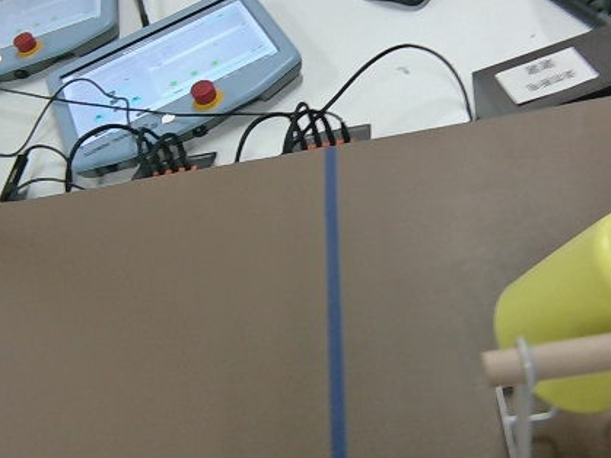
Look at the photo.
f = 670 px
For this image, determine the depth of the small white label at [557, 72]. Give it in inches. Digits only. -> 24.9
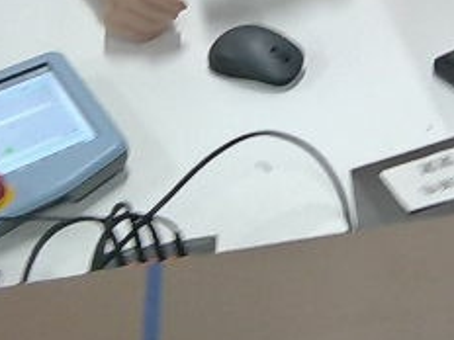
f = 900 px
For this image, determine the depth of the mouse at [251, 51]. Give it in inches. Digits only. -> 35.7
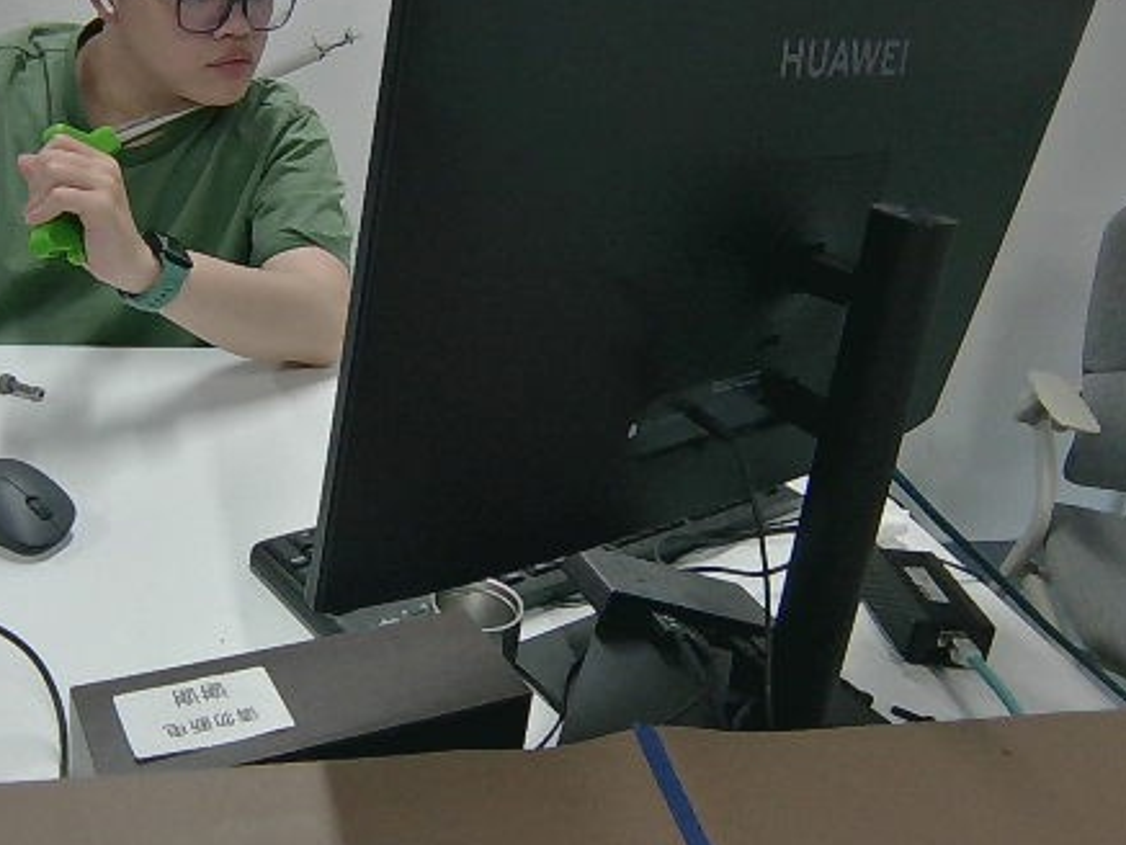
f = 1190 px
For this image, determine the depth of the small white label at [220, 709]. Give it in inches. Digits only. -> 23.4
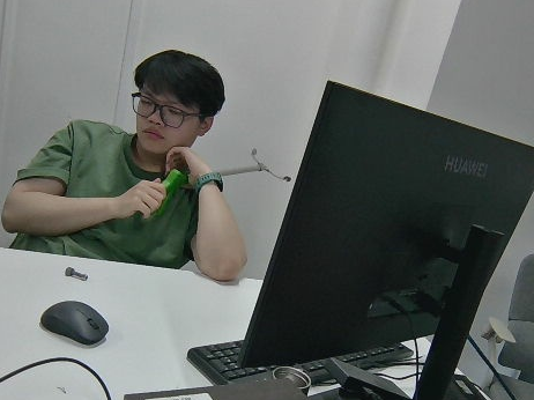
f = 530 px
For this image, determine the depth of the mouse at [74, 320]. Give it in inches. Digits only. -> 32.0
